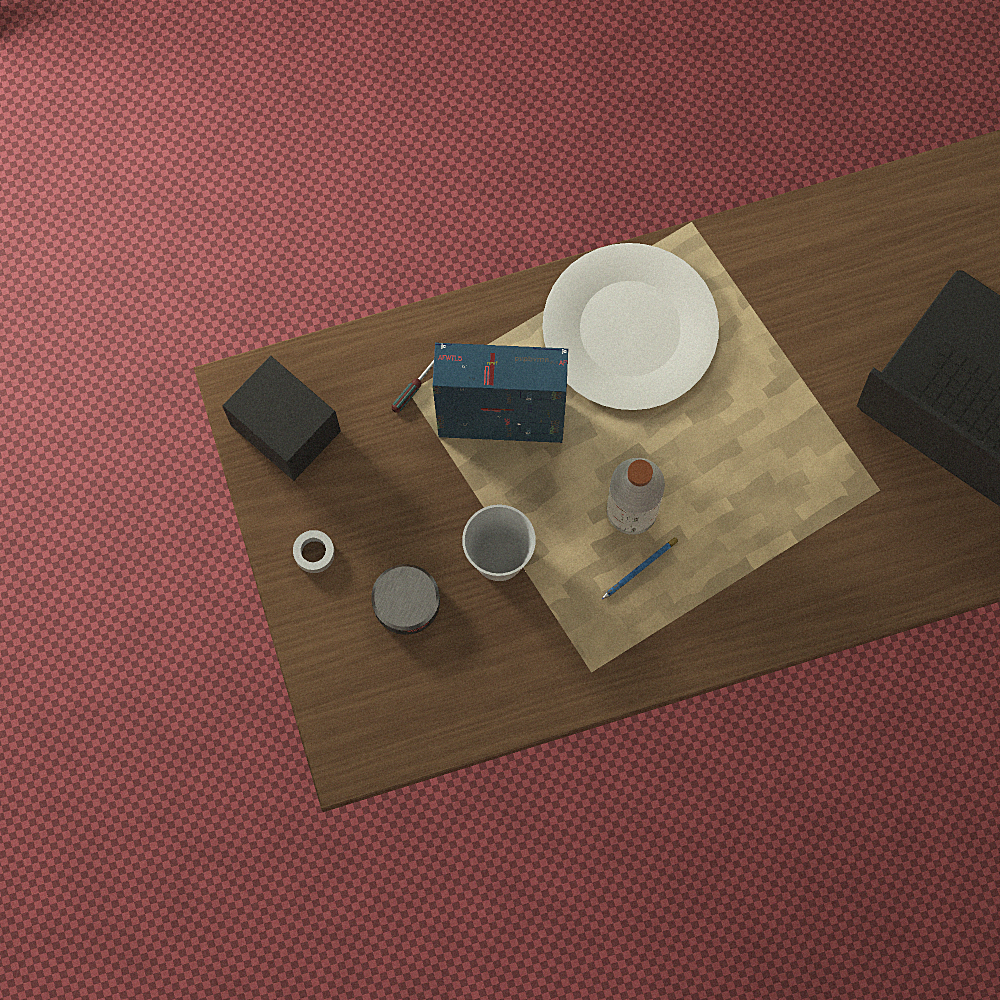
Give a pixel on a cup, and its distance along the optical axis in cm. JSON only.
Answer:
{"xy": [498, 541], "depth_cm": 274.0}

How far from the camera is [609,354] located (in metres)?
2.803

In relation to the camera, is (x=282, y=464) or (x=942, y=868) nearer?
(x=282, y=464)

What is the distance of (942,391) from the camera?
278.0 centimetres

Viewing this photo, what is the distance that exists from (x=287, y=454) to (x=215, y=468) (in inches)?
32.21

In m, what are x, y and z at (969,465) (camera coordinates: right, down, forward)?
(0.578, -0.042, 2.659)

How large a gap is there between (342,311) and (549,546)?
93.9 cm

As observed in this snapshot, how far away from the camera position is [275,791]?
3344 mm

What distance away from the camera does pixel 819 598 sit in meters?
2.724

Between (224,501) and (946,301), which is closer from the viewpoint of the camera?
(946,301)

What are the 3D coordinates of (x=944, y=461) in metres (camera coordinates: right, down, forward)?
(0.562, -0.049, 2.729)

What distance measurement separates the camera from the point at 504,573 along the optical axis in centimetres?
264.1

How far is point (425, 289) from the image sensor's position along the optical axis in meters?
3.553

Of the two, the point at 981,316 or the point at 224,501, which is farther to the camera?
the point at 224,501

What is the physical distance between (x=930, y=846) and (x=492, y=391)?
1196 mm

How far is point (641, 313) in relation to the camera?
9.242ft

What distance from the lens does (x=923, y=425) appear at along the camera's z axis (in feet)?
8.629

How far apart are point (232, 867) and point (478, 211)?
1.142 m
